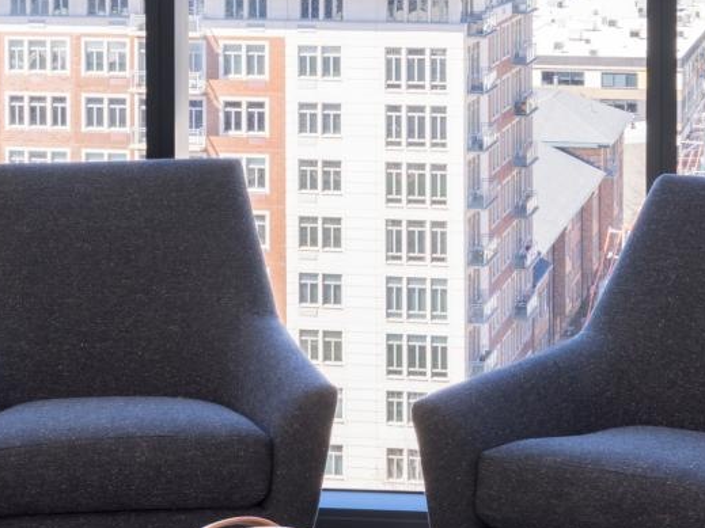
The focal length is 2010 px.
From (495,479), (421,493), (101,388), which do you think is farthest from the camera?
(421,493)

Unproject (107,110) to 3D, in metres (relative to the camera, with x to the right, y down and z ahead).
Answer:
(-0.56, -0.35, 4.62)

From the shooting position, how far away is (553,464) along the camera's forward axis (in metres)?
3.28

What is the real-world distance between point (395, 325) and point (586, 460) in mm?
1362

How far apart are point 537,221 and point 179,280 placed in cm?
91

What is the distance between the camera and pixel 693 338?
3.73m

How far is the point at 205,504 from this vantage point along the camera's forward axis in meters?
3.48

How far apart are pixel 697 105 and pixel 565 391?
1.02 meters

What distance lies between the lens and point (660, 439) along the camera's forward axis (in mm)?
3512

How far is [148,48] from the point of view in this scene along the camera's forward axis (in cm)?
457

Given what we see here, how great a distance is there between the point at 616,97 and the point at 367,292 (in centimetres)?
72

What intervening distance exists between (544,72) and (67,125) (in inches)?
43.4

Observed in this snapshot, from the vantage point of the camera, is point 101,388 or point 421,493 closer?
point 101,388

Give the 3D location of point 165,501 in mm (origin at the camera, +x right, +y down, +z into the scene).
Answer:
(-321, 408, 3477)

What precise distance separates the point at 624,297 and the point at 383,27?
1.01 m

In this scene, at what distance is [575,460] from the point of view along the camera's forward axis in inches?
129

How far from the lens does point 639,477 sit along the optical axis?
3216mm

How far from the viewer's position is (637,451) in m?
3.35

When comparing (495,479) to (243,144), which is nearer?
(495,479)

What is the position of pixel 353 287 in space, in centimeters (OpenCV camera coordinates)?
(0, 5, 460)

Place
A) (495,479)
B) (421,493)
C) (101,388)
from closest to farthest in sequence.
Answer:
(495,479), (101,388), (421,493)

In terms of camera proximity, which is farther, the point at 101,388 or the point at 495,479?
the point at 101,388

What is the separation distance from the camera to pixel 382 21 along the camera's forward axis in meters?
4.49
